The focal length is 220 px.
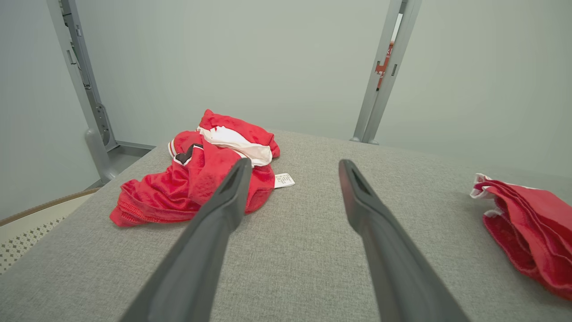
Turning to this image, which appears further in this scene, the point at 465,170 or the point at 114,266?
the point at 465,170

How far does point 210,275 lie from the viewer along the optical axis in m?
0.064

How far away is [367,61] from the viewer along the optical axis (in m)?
0.655

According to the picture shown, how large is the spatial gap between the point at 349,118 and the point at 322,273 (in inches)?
24.44

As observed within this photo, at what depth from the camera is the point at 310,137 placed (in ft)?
1.473

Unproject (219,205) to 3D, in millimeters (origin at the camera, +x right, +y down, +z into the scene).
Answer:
(-24, 18, 76)

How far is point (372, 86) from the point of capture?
69.1 centimetres

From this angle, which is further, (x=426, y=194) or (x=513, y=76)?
(x=513, y=76)

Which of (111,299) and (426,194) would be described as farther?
(426,194)

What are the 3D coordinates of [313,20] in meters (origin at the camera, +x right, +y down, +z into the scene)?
(0.073, -0.383, 0.616)

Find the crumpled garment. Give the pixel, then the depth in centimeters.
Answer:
[196,188], 21.1 centimeters

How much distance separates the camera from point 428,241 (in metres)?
0.244

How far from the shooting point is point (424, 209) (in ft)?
0.938

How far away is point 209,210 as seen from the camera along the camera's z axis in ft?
0.244

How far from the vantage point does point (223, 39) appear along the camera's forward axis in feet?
2.178

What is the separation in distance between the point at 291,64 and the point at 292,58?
0.057ft

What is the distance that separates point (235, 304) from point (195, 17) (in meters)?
0.745

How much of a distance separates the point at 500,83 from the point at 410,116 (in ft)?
0.881
